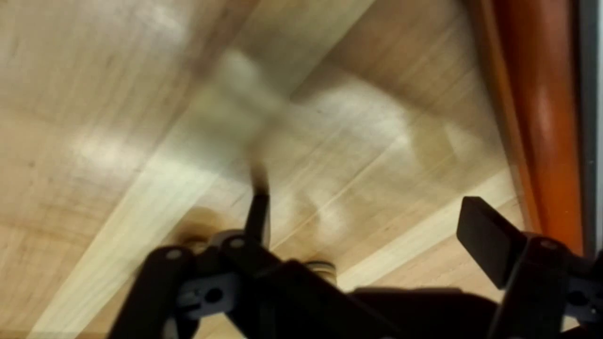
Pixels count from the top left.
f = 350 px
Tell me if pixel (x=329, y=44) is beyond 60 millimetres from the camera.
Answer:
Yes.
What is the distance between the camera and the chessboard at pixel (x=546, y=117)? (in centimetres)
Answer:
11.6
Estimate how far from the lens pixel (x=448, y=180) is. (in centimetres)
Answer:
15.7
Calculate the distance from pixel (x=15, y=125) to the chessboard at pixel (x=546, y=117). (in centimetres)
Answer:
17.9
